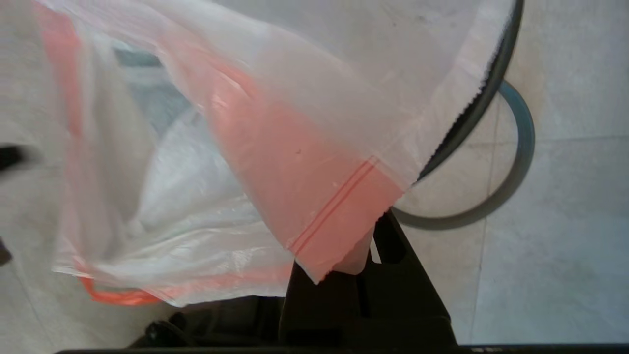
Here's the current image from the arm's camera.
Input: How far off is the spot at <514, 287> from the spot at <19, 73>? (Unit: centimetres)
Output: 88.2 cm
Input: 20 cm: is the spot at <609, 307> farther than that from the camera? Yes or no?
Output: yes
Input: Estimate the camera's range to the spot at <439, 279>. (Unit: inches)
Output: 21.7 in
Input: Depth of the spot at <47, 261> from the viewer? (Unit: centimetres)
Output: 62.4 cm
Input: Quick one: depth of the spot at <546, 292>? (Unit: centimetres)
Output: 53.7 cm
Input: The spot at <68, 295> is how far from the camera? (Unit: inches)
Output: 25.6 in
